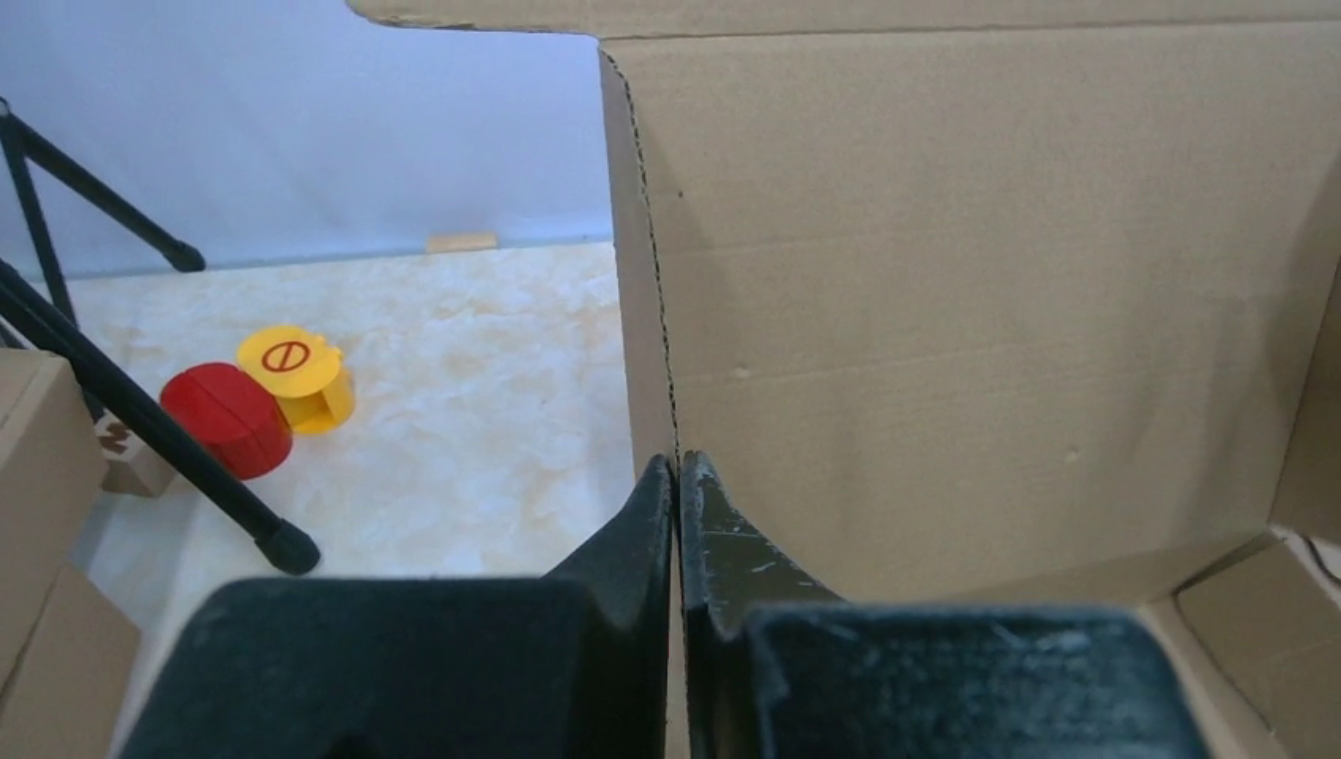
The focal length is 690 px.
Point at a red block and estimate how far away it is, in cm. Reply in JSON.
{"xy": [215, 402], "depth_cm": 34.0}
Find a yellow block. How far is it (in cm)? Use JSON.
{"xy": [291, 362], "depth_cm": 36.3}
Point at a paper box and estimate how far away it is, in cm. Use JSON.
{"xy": [52, 467], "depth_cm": 23.4}
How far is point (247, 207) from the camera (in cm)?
46.9
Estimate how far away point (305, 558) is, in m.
0.308
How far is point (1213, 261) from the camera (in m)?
0.217
